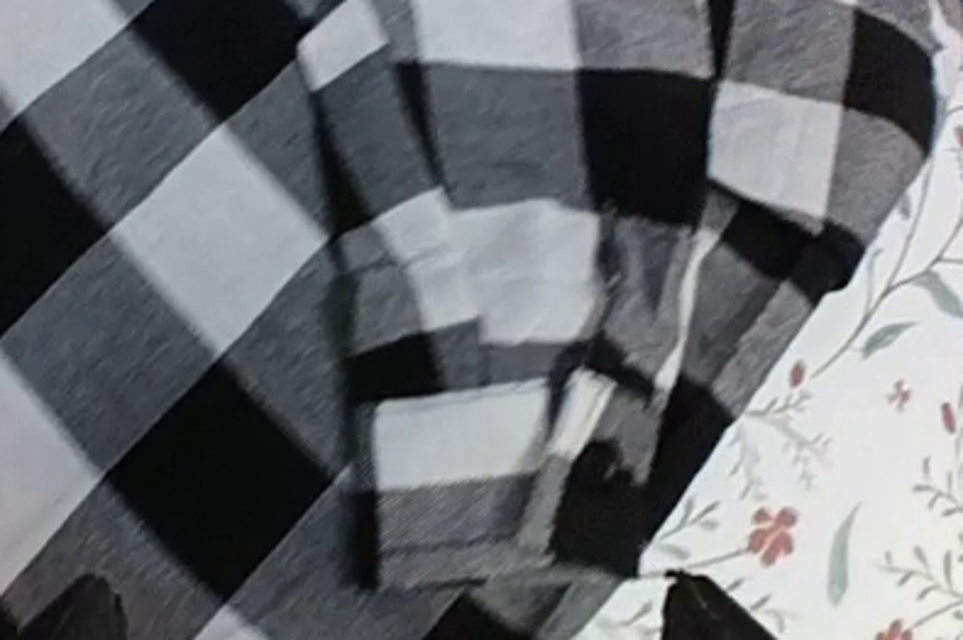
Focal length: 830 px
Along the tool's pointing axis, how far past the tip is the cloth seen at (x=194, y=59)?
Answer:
Around 145 mm.
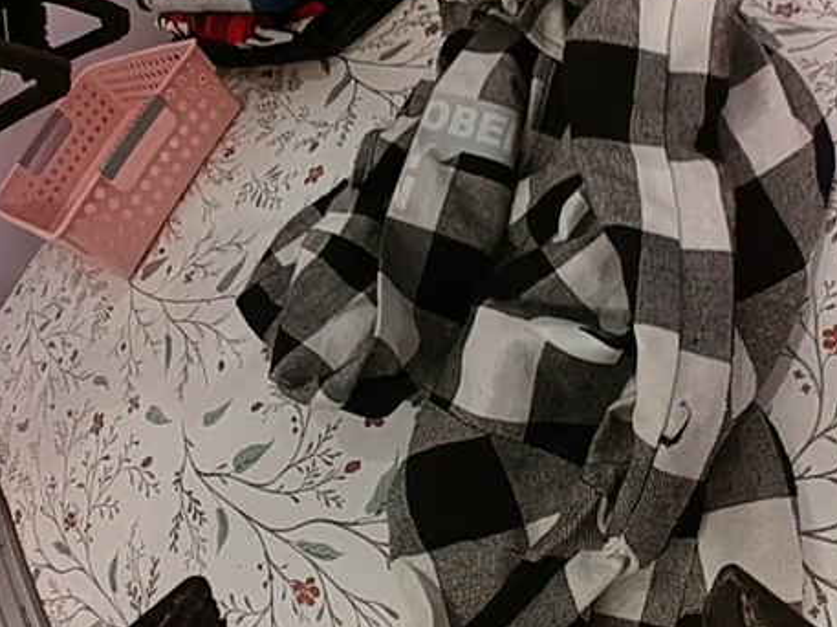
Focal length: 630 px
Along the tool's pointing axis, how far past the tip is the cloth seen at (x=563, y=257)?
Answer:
Around 156 mm.
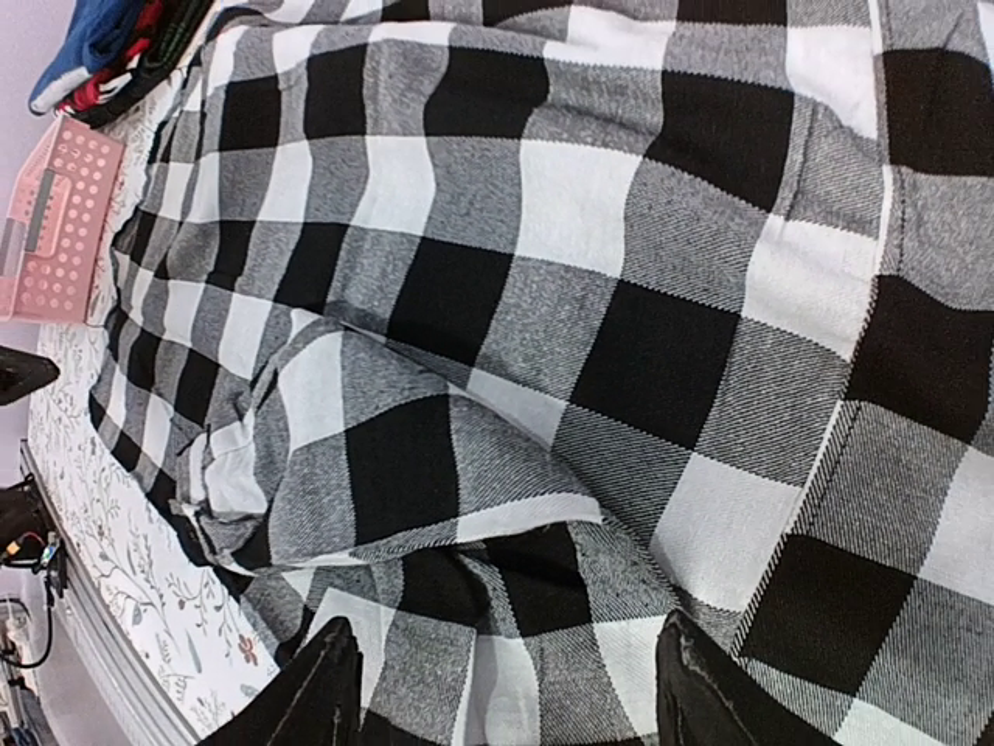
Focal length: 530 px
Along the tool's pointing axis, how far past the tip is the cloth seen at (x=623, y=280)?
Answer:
Around 87 mm.
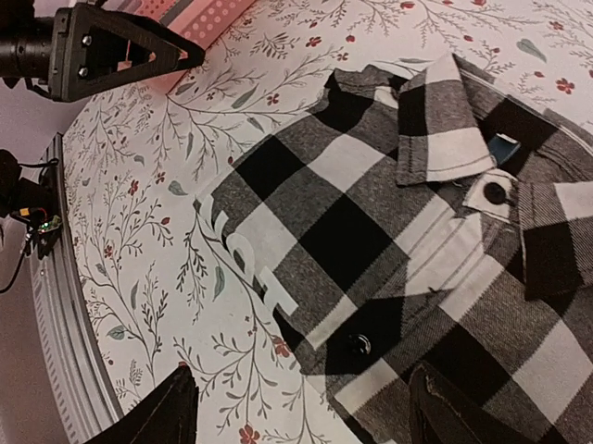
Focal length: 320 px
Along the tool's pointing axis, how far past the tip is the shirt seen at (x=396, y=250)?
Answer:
Around 65 mm.
